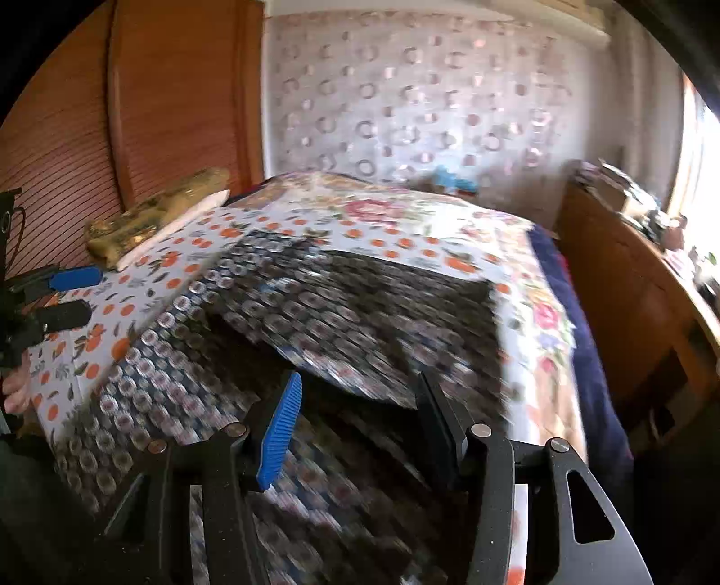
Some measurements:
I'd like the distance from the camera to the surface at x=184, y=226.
45.4 cm
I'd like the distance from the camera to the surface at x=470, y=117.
153.3 cm
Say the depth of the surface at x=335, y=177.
141.2 cm
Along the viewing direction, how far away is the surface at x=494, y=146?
161.5 cm
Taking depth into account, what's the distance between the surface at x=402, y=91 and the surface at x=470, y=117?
49.8 cm
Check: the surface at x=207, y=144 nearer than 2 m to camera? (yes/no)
yes
